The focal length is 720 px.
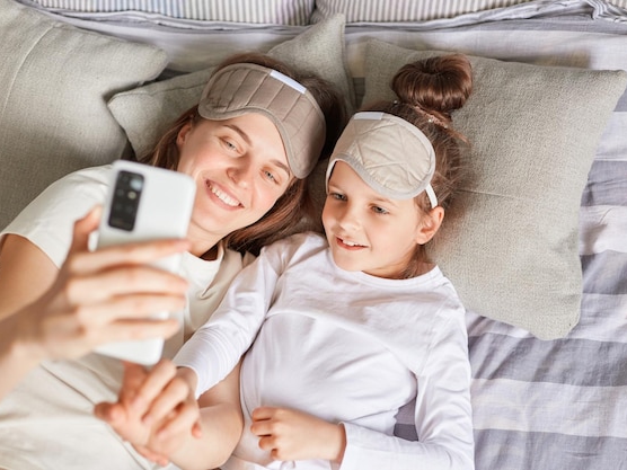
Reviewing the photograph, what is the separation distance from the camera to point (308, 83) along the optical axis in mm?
1584

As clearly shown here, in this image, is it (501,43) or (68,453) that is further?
(501,43)

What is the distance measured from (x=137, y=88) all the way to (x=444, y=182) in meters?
0.76

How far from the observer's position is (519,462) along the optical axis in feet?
4.73

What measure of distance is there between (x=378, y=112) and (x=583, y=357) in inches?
26.6

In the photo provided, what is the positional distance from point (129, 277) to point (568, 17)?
1363 mm

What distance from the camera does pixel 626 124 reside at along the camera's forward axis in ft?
5.38

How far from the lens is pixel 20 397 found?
4.18 ft

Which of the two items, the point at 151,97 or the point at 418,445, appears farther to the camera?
the point at 151,97

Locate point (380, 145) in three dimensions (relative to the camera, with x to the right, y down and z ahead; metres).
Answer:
(0.13, -0.17, 1.37)

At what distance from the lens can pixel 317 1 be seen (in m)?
1.88

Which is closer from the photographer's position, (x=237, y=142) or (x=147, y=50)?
(x=237, y=142)

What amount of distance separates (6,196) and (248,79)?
0.63m

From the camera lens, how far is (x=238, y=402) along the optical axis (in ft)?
4.71

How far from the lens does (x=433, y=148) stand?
1.44m

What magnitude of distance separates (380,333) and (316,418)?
0.21 m

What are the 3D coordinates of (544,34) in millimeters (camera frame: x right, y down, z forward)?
(550, -478, 1702)

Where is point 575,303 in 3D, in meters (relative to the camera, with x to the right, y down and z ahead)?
(0.55, 0.14, 1.50)

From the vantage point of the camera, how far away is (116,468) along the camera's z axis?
51.0 inches

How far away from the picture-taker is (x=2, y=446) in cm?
123

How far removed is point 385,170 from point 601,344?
24.3 inches
